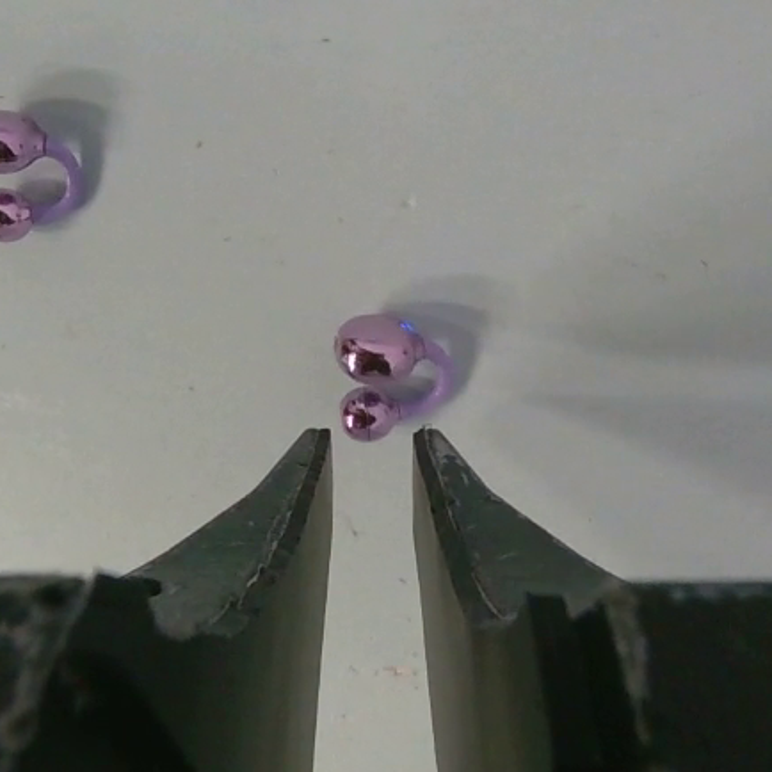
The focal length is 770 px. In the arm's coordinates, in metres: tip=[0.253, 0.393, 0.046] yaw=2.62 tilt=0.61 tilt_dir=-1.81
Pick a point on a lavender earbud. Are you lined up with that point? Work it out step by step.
Lavender earbud: pixel (381, 347)
Where the gripper would land if it went straight down: (393, 399)
Offset right in the image ≈ -0.002 m
Offset up in the image ≈ 0.013 m
Image right, in the arm's axes = (cos(yaw), sin(yaw)) = (cos(2.62), sin(2.62)) = (-0.867, 0.498)
Image up, in the arm's axes = (-sin(yaw), cos(yaw)) = (-0.498, -0.867)
Move = offset right * image right + offset up * image up = -0.002 * (-0.867, 0.498) + 0.013 * (-0.498, -0.867) = (-0.005, -0.012) m
Goal = tip + move = (0.253, 0.393) + (-0.005, -0.012) = (0.248, 0.381) m
Length of the move = sqrt((-0.005)^2 + (-0.012)^2) = 0.013 m
Lined up (within 0.02 m)? 0.013 < 0.02, so yes
